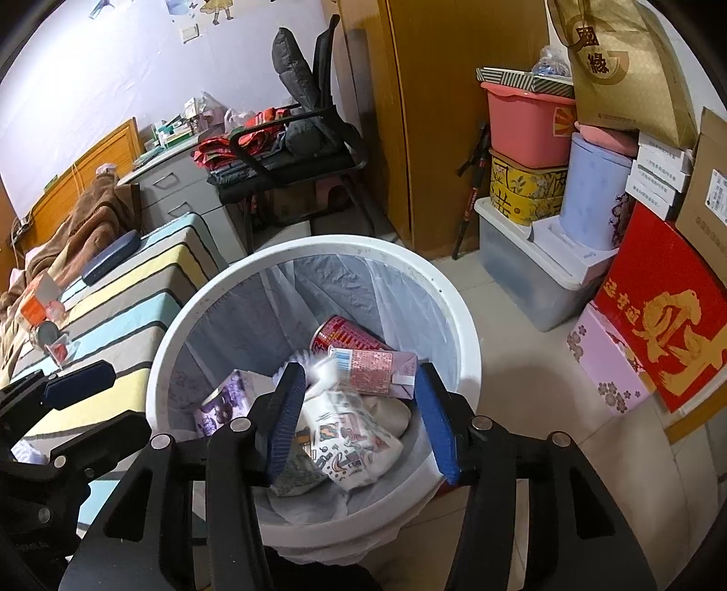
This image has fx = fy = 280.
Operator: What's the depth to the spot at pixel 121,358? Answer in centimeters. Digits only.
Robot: 20.3
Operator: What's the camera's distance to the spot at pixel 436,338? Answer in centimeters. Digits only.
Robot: 19.7
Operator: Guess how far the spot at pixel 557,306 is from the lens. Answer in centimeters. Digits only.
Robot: 58.9
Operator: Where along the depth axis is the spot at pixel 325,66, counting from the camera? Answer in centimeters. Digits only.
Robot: 53.9
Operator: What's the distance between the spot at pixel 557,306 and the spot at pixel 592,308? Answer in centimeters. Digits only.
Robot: 10.3
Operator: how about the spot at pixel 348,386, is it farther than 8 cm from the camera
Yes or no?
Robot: Yes.
